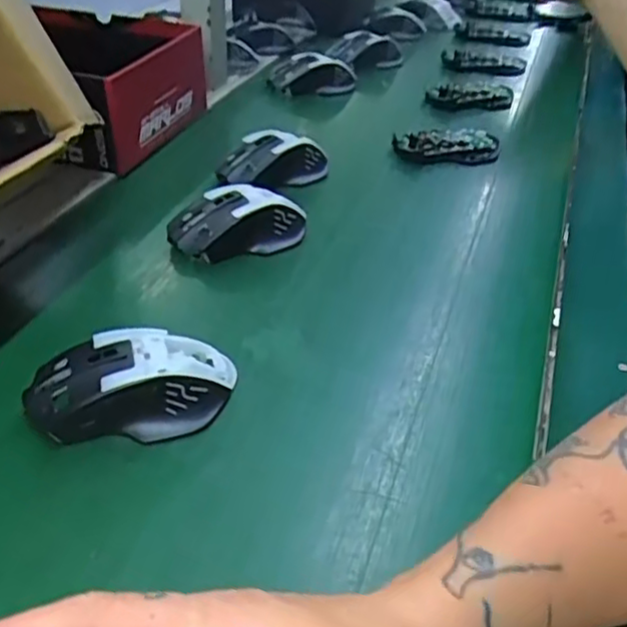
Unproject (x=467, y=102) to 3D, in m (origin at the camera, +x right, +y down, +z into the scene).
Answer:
(0.180, -0.247, 0.781)

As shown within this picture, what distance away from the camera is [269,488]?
346mm

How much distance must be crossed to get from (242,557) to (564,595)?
144 millimetres

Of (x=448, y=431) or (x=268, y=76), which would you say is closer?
(x=448, y=431)

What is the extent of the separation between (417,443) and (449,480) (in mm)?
27

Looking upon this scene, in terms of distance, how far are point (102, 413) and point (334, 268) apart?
217mm

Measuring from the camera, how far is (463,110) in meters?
0.768

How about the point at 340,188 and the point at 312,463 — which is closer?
the point at 312,463

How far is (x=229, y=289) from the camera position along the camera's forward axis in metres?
0.486

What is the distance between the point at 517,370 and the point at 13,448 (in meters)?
0.317

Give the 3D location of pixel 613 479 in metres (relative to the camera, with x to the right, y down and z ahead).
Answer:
(0.126, 0.070, 0.281)

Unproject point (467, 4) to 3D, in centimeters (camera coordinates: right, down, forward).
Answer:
(25.3, -50.9, 109.9)

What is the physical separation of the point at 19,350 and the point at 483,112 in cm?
57.6

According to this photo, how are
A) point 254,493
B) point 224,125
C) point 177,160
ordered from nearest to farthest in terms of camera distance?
point 254,493
point 177,160
point 224,125

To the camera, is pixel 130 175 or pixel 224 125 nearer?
pixel 130 175

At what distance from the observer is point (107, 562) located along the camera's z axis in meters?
0.310

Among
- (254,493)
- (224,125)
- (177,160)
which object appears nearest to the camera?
(254,493)

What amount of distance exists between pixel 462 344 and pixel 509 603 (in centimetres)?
23.7

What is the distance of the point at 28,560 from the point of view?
0.309 meters

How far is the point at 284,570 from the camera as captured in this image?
31.7cm

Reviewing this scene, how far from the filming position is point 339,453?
37.0cm

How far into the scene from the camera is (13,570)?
0.306m

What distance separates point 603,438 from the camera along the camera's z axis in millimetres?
301
